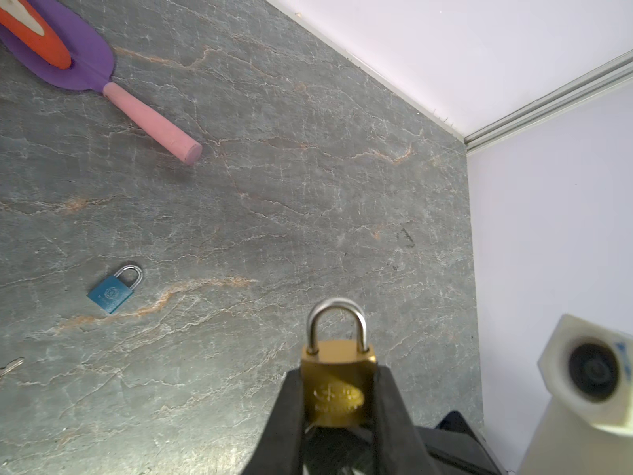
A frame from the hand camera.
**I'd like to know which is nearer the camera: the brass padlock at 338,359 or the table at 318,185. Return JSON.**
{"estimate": "brass padlock"}

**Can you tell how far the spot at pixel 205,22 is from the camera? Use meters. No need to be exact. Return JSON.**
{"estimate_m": 0.36}

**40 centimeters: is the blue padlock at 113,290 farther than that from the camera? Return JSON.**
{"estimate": false}

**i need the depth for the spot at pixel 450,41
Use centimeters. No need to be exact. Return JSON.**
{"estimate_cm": 48}

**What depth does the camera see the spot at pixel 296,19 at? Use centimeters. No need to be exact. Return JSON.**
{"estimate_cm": 45}

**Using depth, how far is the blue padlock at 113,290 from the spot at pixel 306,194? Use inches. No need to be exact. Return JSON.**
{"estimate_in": 10}

